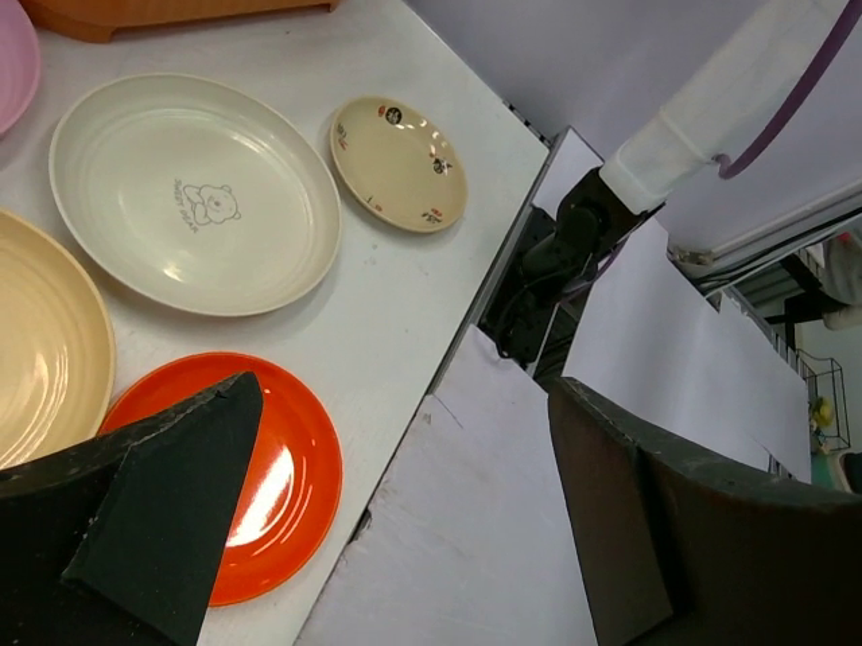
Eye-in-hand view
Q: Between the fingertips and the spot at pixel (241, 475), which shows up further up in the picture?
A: The fingertips are further up in the picture.
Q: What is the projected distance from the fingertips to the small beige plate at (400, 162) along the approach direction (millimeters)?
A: Around 379 millimeters forward.
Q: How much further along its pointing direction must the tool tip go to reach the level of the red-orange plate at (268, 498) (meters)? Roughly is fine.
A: Estimated 0.05 meters.
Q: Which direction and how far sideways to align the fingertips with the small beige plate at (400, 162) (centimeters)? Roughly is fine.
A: Looks like 2 centimeters to the left.
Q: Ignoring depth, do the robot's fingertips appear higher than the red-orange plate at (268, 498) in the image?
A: Yes.
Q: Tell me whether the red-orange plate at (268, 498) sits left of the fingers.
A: yes
